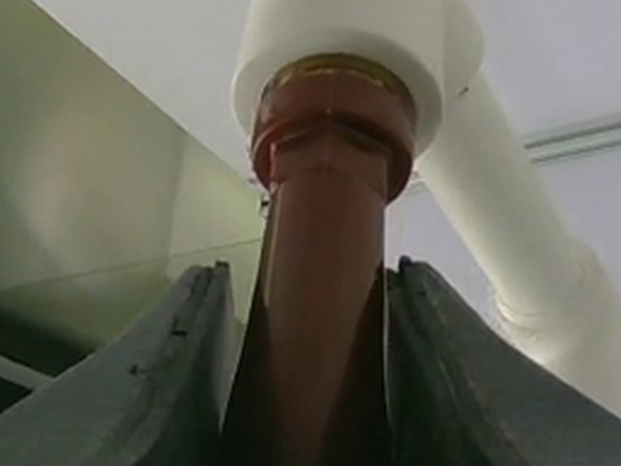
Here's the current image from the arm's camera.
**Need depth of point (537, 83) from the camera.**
37.1 inches.

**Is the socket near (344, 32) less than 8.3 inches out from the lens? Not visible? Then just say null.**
Yes.

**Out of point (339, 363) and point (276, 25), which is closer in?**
Point (339, 363).

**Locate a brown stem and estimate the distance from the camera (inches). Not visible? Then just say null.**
(324, 298), 5.1 inches

